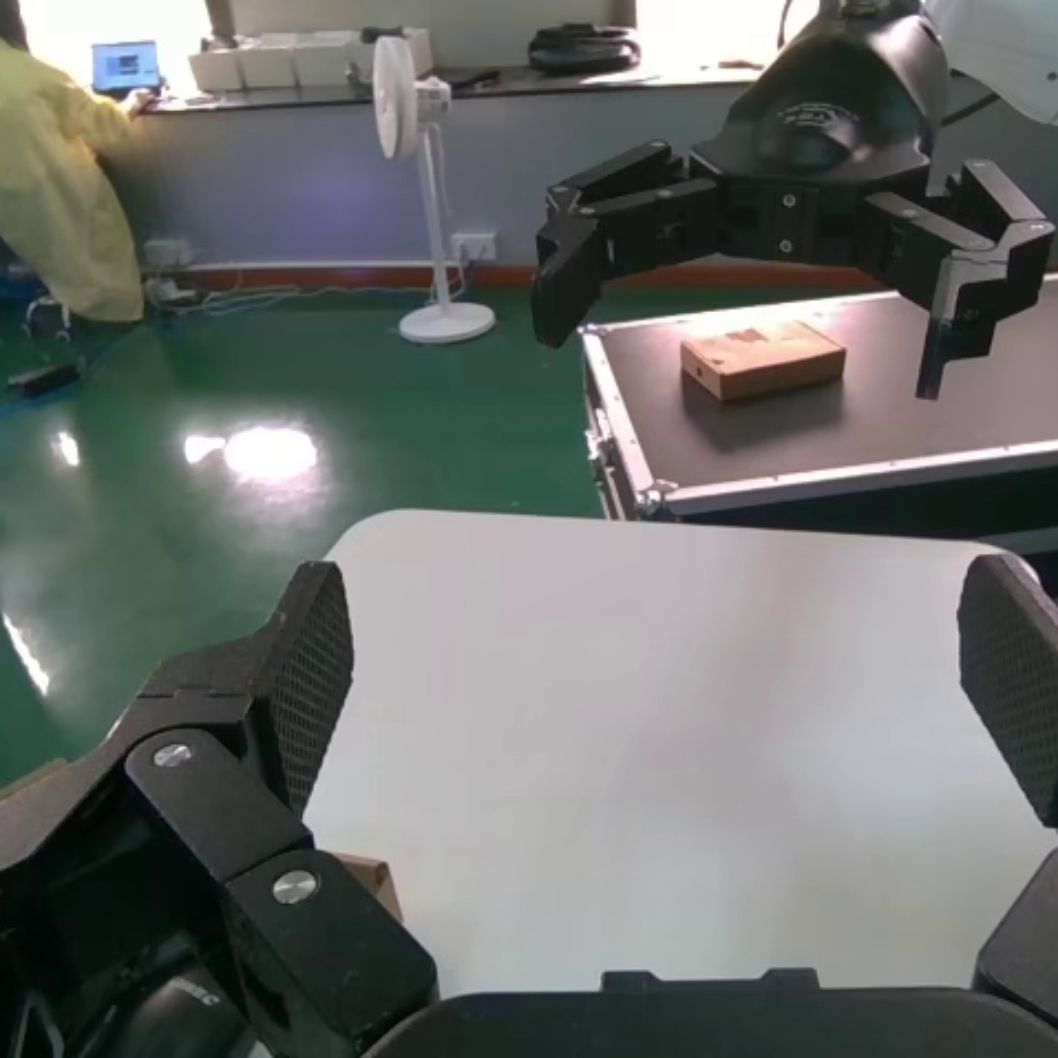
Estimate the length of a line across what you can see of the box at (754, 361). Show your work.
Real size ≈ 26.4 cm
Opposite edges: (686, 373), (843, 346)
Apparent size = sqrt((843 - 686)^2 + (373 - 346)^2) = 159 px
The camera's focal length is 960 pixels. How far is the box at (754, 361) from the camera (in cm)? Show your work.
Depth = focal length * real size / apparent size = 960 * 26.4 / 159 = 159.4 cm
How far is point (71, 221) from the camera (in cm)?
314.6
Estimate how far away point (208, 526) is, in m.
2.19
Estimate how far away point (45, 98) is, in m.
3.00
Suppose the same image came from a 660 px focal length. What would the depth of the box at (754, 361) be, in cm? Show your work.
Depth = focal length * real size / apparent size = 660 * 26.4 / 159 = 109.6 cm
